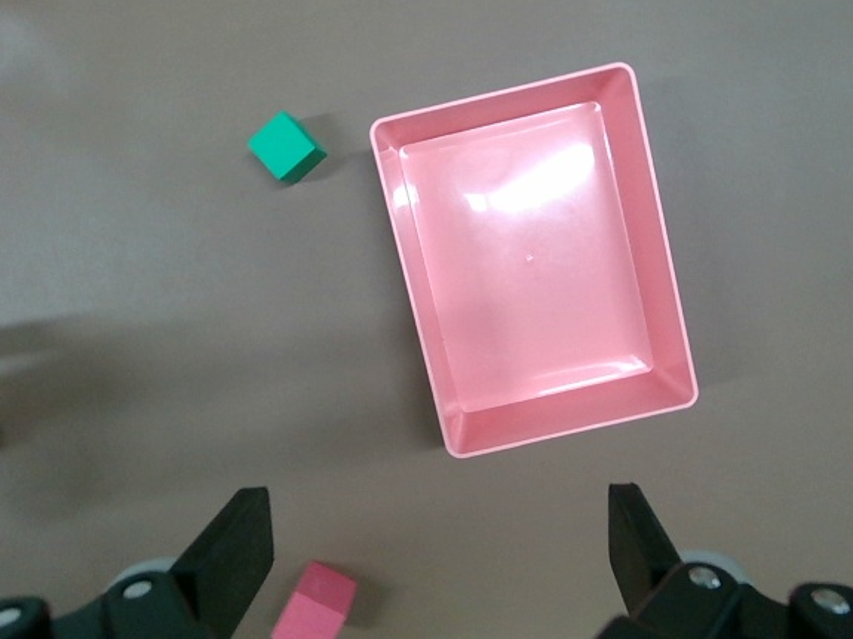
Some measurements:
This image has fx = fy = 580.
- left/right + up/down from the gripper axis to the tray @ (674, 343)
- Right 20.7 centimeters, then down 4.3 centimeters
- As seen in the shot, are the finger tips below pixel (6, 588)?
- No
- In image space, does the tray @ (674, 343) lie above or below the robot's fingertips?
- Above
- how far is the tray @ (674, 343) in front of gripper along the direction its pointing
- Roughly 39.5 centimeters
